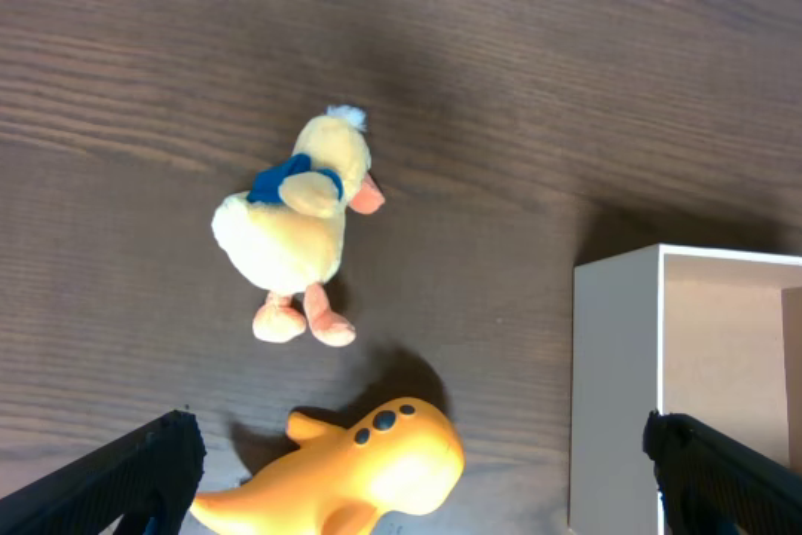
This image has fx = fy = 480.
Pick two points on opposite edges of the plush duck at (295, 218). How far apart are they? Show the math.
Actual size ≈ 14.3 cm
Edges: (269, 341), (318, 116)
Size in the image = sqrt((318 - 269)^2 + (341 - 116)^2) = 230 px
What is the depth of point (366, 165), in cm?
30.5
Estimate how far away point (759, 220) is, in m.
0.40
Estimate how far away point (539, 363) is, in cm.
35.0
